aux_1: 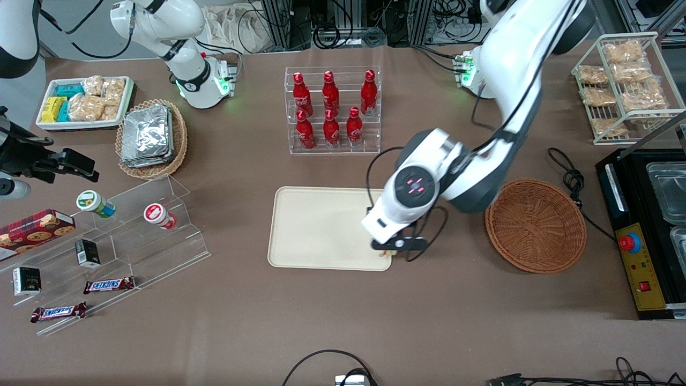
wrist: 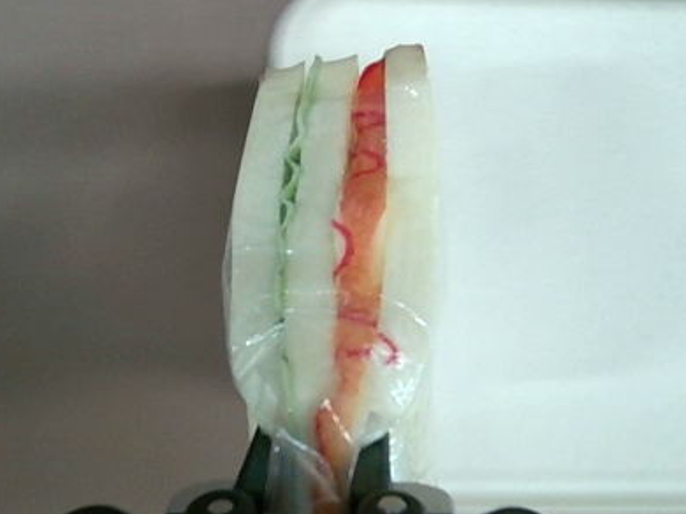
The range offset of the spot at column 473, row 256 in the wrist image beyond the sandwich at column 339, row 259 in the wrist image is 7.0 inches.
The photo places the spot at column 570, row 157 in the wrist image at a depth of 11.9 inches.
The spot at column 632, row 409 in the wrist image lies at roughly 13.7 inches from the camera.
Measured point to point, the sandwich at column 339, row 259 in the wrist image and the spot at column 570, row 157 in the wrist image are 7.7 inches apart.
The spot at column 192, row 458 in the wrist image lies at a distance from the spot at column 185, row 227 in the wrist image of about 5.1 inches.
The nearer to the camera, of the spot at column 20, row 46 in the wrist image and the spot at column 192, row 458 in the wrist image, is the spot at column 20, row 46 in the wrist image.
